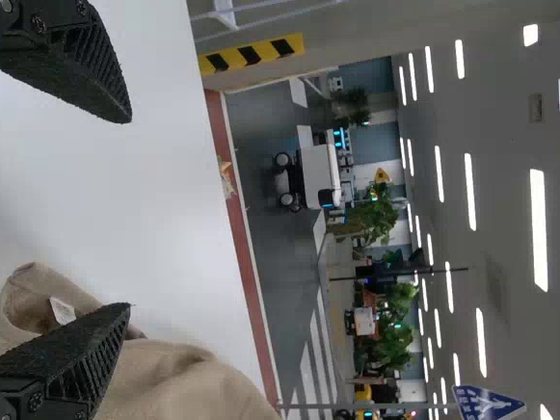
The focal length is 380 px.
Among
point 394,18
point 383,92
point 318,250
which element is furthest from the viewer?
point 383,92

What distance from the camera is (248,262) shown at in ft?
10.391

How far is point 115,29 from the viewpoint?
1.235ft

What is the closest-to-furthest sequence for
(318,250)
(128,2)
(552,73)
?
(128,2) → (552,73) → (318,250)

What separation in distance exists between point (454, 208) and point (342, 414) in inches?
175.54

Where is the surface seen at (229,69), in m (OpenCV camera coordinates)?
(-0.285, -0.799, 2.153)

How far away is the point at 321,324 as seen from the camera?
641.1 centimetres

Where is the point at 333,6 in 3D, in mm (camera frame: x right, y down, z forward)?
(277, -1048, 1936)

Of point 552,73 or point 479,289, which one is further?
point 479,289

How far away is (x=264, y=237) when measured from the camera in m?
3.775

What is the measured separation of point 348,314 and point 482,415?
6.574 metres

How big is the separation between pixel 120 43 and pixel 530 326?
522.4 cm

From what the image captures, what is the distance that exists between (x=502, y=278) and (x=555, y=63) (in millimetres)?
3038

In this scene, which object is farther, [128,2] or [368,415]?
[368,415]

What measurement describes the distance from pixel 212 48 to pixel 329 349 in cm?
596.4

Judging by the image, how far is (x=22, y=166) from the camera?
0.256m

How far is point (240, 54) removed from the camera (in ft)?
6.864

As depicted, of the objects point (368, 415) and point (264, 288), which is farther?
point (368, 415)

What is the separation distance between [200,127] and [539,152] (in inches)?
160.53

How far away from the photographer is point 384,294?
12.464 meters

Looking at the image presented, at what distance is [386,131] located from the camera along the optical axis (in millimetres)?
11176

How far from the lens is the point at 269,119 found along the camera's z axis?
462.3 cm

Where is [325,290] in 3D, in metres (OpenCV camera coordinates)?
(0.832, 1.482, 6.970)
